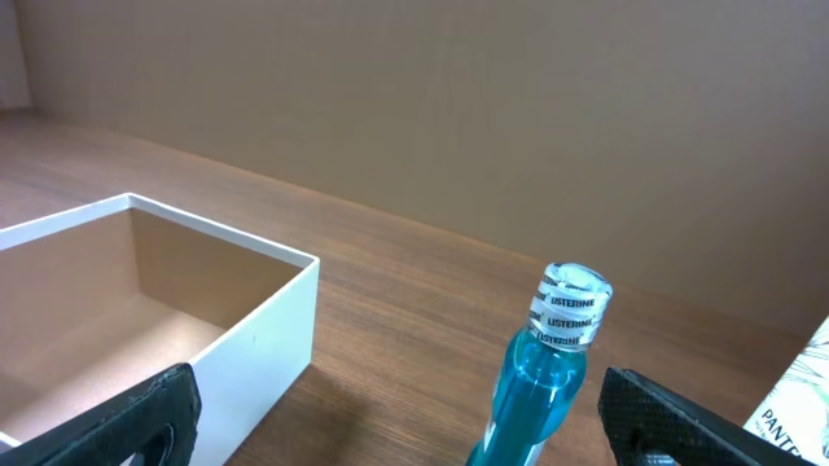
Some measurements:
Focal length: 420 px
Input: How far to the left or right of where the gripper is pointing is the container located at (259, 350)? Roughly is fine.
Output: 93 millimeters to the left
Input: how far in front of the tool tip is the container located at (259, 350), along the approach
Roughly is fine.
Output: 131 millimeters
